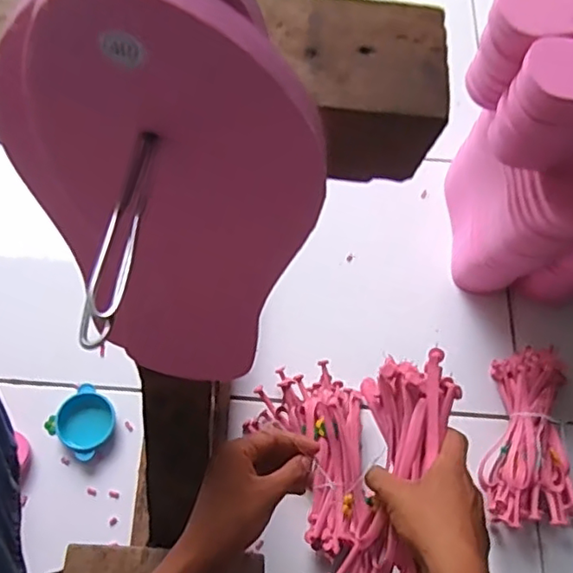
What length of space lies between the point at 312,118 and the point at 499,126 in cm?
48.5

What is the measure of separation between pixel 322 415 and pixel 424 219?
1.167 ft

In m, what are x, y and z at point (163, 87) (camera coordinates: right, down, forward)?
(-0.036, -0.057, 0.168)

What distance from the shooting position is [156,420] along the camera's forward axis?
498 mm

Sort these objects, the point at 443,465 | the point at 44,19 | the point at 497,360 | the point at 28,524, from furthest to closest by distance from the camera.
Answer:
the point at 497,360, the point at 28,524, the point at 443,465, the point at 44,19

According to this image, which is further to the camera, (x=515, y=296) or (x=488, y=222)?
(x=515, y=296)

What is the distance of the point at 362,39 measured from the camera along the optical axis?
219 millimetres

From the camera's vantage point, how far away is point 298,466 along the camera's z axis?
0.482 meters

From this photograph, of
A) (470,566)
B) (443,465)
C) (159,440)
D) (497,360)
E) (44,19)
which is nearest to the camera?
(44,19)

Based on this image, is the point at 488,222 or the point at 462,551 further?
the point at 488,222

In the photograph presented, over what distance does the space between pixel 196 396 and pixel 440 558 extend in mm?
224

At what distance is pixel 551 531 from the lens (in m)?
0.693

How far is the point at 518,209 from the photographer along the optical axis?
65.0cm

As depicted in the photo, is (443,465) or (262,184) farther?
(443,465)

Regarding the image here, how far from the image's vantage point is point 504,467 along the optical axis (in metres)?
0.672

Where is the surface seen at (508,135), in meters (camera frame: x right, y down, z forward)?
(0.216, -0.147, 0.598)

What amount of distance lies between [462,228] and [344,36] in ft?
2.032

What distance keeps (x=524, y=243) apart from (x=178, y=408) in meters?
0.420

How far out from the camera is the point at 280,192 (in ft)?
0.688

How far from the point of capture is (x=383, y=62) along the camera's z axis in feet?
0.709

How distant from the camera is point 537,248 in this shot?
670 millimetres

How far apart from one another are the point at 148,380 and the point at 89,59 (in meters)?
0.350

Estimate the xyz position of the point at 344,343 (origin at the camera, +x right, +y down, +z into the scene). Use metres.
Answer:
(0.075, 0.075, 0.771)
